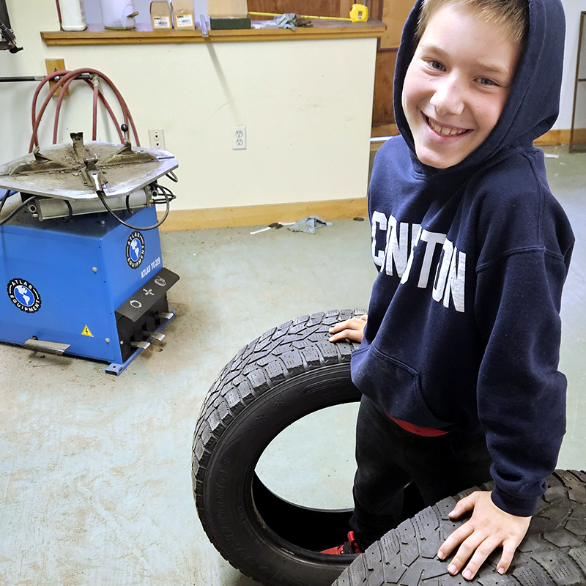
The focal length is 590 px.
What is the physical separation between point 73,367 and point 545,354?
5.94 feet

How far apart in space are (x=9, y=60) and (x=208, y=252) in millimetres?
1247

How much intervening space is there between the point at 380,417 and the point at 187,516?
763mm

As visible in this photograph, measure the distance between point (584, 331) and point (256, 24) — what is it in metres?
2.09

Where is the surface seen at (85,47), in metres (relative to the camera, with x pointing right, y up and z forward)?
(-0.96, 1.13, 2.74)

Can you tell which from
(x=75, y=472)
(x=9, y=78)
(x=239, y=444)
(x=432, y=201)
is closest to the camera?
(x=432, y=201)

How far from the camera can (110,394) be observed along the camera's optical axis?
79.9 inches

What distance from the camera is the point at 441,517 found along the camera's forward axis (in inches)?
35.2

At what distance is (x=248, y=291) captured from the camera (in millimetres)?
2641

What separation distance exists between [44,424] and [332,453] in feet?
3.00

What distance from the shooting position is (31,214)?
2.08 meters

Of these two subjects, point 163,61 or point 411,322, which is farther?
point 163,61

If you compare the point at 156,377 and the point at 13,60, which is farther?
the point at 13,60

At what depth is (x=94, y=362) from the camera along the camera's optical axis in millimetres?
2193

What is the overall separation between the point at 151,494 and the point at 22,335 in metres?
0.96

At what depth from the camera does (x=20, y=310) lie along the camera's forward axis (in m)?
2.20

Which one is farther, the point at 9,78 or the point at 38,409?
the point at 9,78

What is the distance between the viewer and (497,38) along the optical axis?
2.22 ft

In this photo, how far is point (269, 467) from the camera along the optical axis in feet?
5.76

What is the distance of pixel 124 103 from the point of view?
9.25ft

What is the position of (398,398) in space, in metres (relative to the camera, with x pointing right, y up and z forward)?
(0.17, -0.17, 0.94)

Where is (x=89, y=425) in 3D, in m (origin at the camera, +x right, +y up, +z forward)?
(-0.65, -0.42, 1.89)

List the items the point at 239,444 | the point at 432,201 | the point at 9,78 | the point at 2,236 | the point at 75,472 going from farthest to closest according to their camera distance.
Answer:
the point at 9,78 > the point at 2,236 > the point at 75,472 > the point at 239,444 > the point at 432,201
